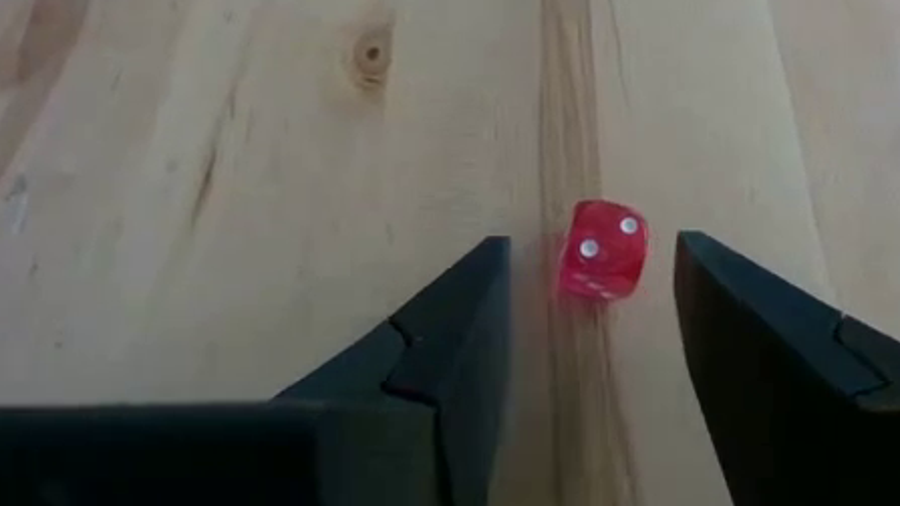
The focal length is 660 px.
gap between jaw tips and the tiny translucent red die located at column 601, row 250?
about 0.2 inches

